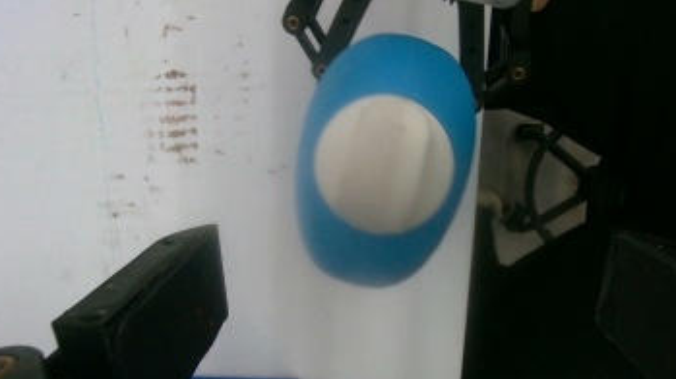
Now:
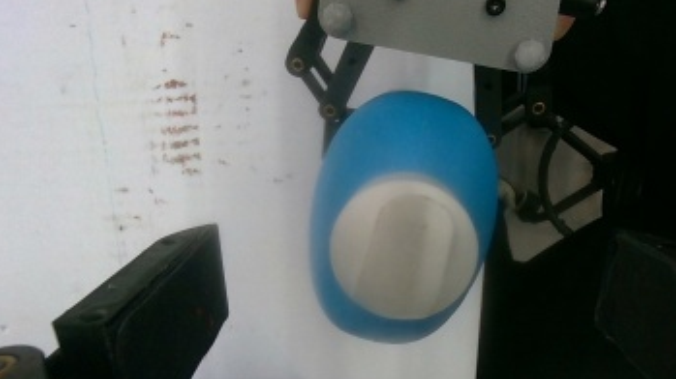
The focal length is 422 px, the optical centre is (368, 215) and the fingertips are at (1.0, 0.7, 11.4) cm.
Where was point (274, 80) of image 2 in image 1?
[272, 73]
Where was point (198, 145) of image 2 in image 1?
[196, 135]
